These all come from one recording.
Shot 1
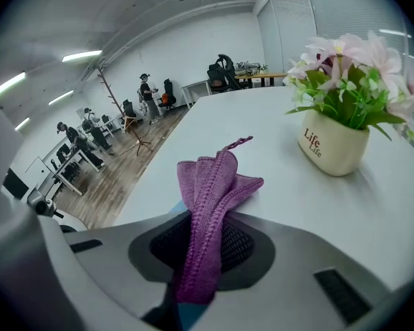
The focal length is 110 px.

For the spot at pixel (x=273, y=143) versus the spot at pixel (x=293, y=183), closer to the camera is the spot at pixel (x=293, y=183).
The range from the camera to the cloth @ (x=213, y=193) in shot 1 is 10 centimetres.
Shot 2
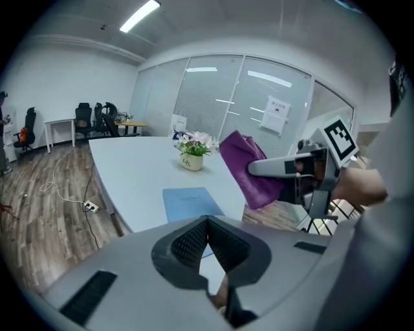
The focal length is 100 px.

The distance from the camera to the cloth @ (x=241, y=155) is 17 centimetres.
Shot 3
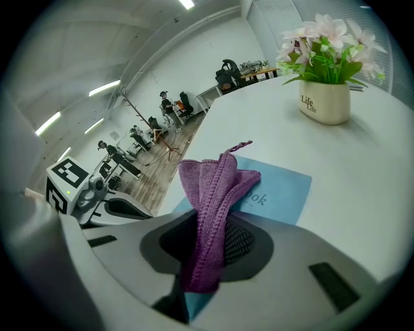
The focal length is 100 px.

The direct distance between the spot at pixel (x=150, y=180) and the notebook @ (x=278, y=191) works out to 261 centimetres.
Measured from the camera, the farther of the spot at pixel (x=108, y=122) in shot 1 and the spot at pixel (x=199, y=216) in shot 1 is the spot at pixel (x=108, y=122) in shot 1.
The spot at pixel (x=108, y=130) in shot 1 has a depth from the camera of 340 centimetres.
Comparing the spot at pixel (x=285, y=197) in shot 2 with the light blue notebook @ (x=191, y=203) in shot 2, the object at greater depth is the light blue notebook @ (x=191, y=203) in shot 2.
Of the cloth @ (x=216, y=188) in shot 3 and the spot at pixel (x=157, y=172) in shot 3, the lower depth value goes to the cloth @ (x=216, y=188) in shot 3.
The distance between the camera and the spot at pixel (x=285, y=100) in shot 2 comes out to 95 centimetres.
